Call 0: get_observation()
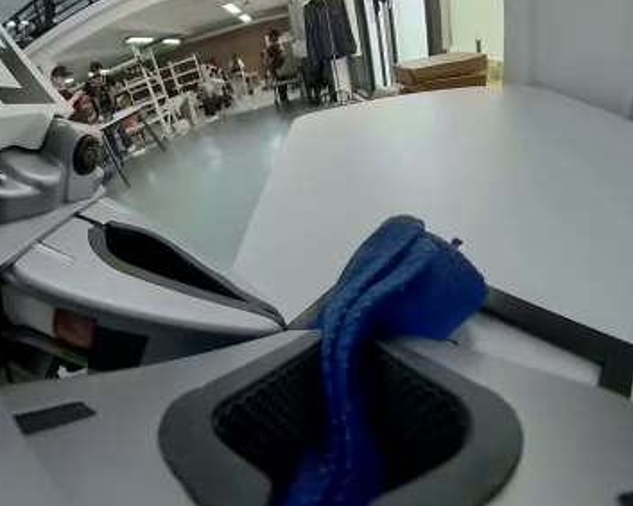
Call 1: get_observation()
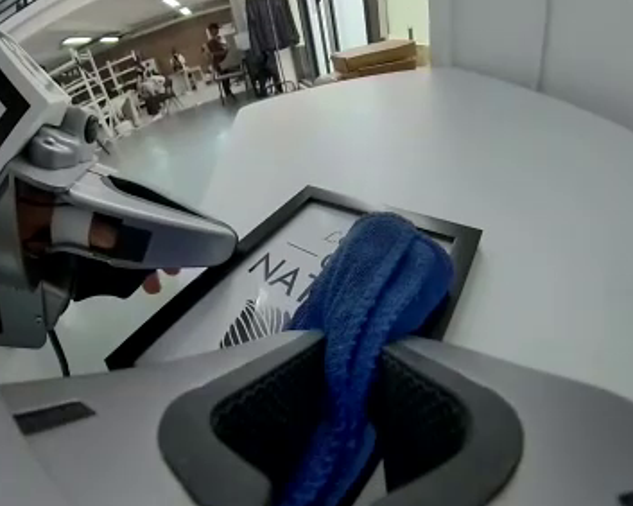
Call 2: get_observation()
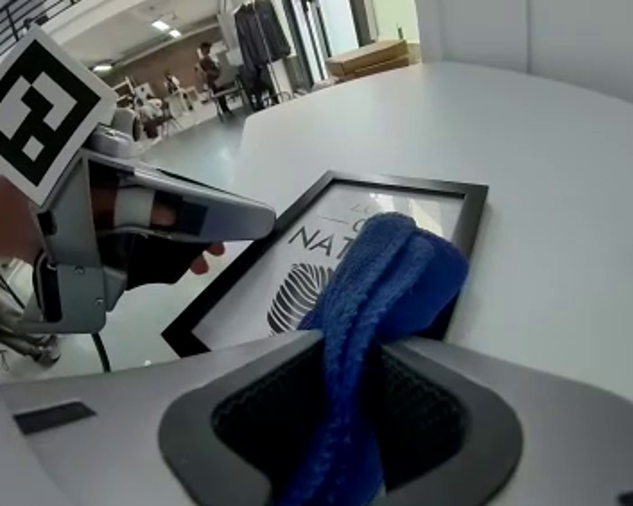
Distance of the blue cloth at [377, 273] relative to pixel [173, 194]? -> 4.8 inches
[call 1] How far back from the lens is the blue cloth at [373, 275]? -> 4.2 inches
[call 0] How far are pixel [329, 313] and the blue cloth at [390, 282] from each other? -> 1.0 inches
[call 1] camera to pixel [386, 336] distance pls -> 3.8 inches
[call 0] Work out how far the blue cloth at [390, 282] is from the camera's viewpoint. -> 4.0 inches
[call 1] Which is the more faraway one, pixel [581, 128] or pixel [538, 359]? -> pixel [581, 128]
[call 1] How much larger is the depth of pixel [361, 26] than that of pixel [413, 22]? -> 15.7 inches
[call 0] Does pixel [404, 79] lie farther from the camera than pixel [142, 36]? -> no
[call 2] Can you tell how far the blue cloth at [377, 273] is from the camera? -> 4.1 inches
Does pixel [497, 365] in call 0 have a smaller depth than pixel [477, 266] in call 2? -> yes
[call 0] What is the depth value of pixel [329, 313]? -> 4.3 inches
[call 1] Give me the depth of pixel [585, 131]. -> 9.6 inches
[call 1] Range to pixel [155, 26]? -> 130.5 inches
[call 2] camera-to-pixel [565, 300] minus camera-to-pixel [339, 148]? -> -8.4 inches
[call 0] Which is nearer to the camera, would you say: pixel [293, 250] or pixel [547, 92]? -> pixel [293, 250]
